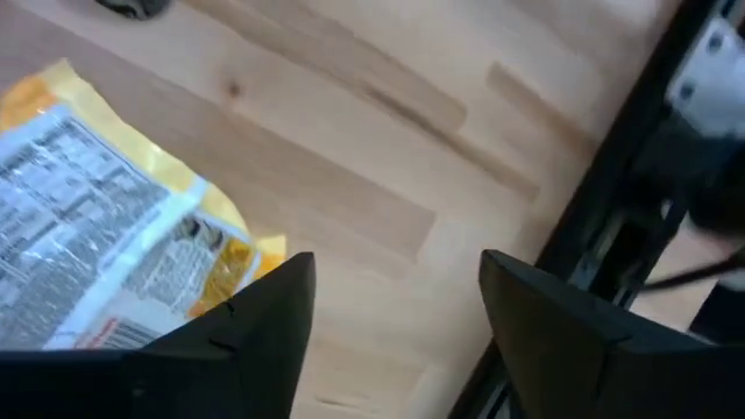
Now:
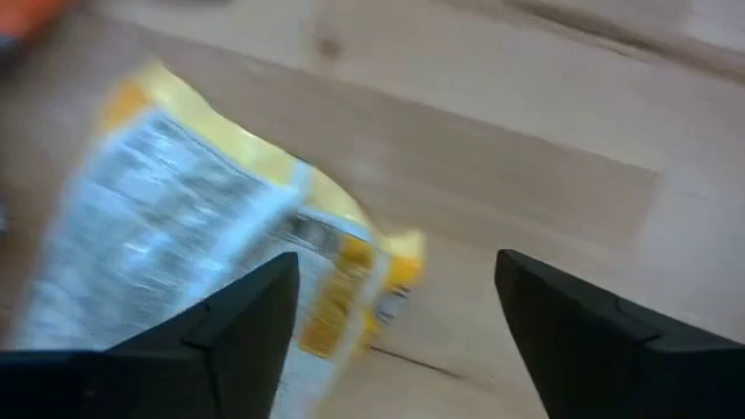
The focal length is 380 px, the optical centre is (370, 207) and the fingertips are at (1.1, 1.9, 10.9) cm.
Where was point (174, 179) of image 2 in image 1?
[82, 180]
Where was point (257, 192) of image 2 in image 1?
[161, 197]
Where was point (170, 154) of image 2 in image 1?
[78, 155]
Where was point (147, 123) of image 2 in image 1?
[53, 123]
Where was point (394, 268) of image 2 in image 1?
[262, 262]
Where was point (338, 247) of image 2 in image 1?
[223, 245]
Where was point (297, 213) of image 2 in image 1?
[193, 217]
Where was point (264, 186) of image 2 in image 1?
[167, 193]
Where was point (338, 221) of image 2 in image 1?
[224, 225]
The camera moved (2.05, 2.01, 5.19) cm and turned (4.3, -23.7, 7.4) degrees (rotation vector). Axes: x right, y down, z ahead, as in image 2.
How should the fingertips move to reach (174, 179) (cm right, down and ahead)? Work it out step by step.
Match in image 1: (82, 180)
Lens distortion: small
With the camera's turn undone = (82, 180) rotated by (-4.3, 23.7, -7.4) degrees = (280, 233)
Shift in x = 280 − 174 = 106 px
Pixels from centre = 280 − 370 = -90 px
Depth = (focal length × move right − pixels from centre × move ahead) / shift = (380 × 2.05 − (-90) × 5.19) / 106 = (779 − (-467.1)) / 106 = 1246.1 / 106 = 11.8 cm
Right of the camera = (x − centre x) × depth / focal length = (174 − 370) × 11.8 / 380 = -6.1 cm
Down from the camera = (y − centre y) × depth / focal length = (179 − 207) × 11.8 / 380 = -0.9 cm
From the fingertips = (right, down, depth) − fingertips = (-6.1, -0.9, 11.8) − (1.1, 1.9, 10.9) = (-7.2, -2.8, 0.9) cm
Between the fingers? no
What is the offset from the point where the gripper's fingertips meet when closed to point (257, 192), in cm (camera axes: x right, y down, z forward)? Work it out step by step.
Match in image 1: (161, 197)
Lens distortion: small
With the camera's turn undone = (161, 197) rotated by (-4.3, 23.7, -7.4) degrees = (338, 240)
Shift in x = 338 − 257 = 81 px
Pixels from centre = 338 − 370 = -32 px
Depth = (focal length × move right − pixels from centre × move ahead) / shift = (380 × 2.05 − (-32) × 5.19) / 81 = (779 − (-166.08)) / 81 = 945.08 / 81 = 11.7 cm
Right of the camera = (x − centre x) × depth / focal length = (257 − 370) × 11.7 / 380 = -3.5 cm
Down from the camera = (y − centre y) × depth / focal length = (192 − 207) × 11.7 / 380 = -0.5 cm
From the fingertips = (right, down, depth) − fingertips = (-3.5, -0.5, 11.7) − (1.1, 1.9, 10.9) = (-4.6, -2.4, 0.8) cm
Between the fingers? no
